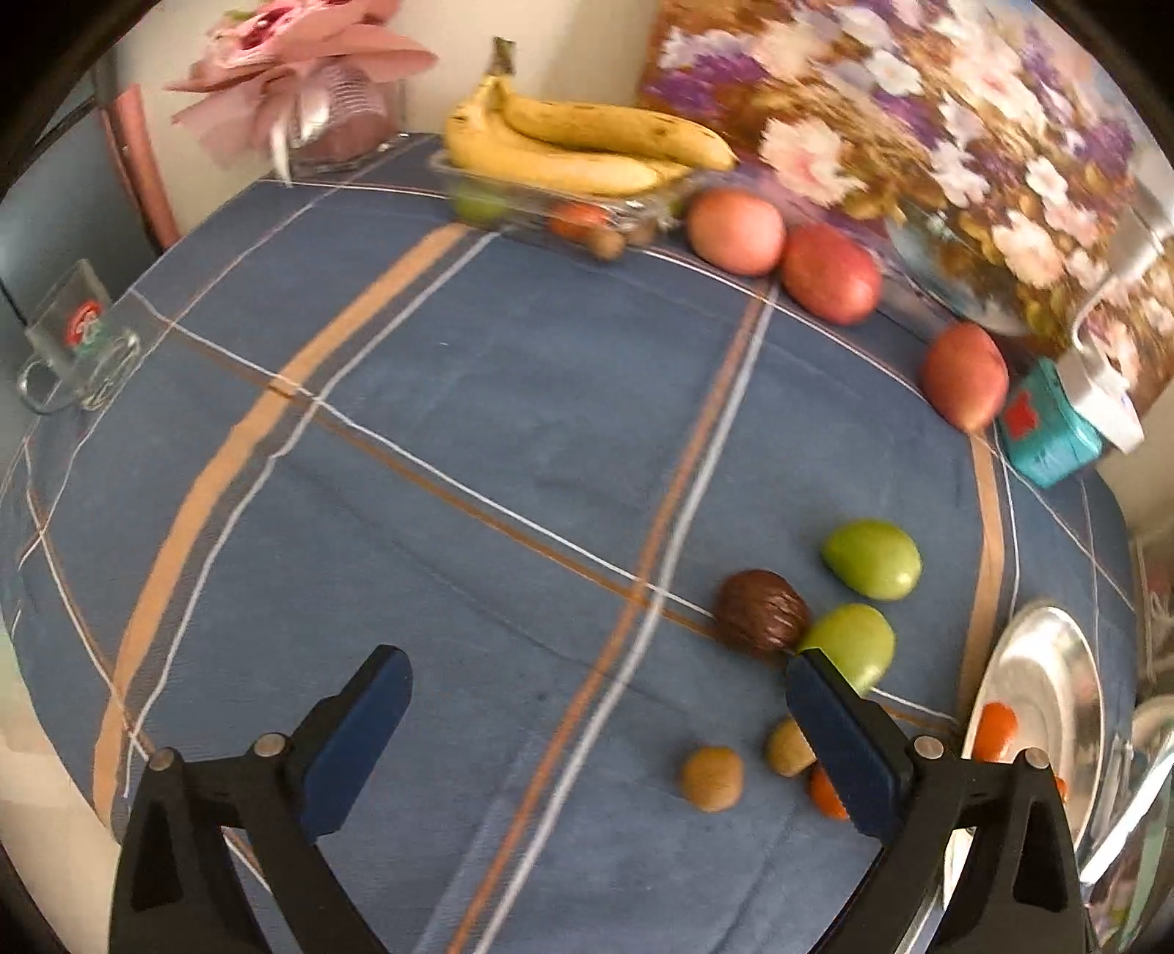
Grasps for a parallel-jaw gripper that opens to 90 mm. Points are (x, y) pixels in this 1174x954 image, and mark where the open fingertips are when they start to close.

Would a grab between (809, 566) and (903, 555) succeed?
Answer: Yes

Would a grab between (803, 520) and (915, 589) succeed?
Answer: Yes

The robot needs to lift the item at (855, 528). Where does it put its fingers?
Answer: [[817, 528], [900, 605]]

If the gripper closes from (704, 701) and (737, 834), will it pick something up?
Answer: Yes

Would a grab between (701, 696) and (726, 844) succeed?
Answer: Yes

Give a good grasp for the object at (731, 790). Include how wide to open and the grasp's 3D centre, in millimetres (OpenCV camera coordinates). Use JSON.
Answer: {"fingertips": [[651, 779], [754, 771]], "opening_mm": 44, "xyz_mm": [44, 103, 153]}

